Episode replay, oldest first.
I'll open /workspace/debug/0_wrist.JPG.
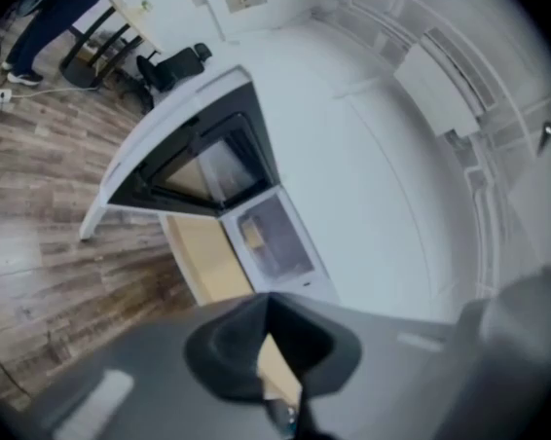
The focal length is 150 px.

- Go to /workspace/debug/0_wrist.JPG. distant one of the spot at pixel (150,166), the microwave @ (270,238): microwave @ (270,238)
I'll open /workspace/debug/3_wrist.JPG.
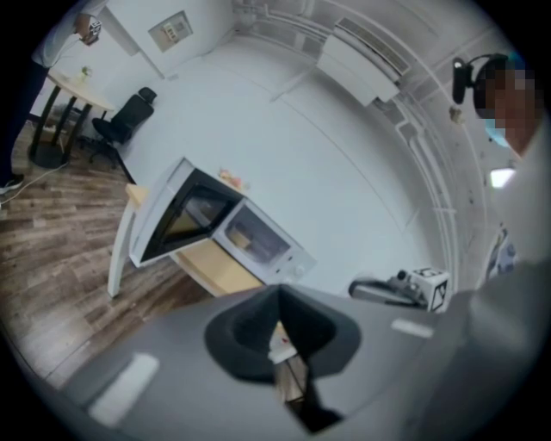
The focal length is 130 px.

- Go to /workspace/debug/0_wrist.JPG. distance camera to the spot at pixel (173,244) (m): 0.286
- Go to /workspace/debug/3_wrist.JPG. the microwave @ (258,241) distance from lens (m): 0.561
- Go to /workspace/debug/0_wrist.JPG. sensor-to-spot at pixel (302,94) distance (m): 1.260
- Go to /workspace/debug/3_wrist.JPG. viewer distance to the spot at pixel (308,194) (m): 1.352
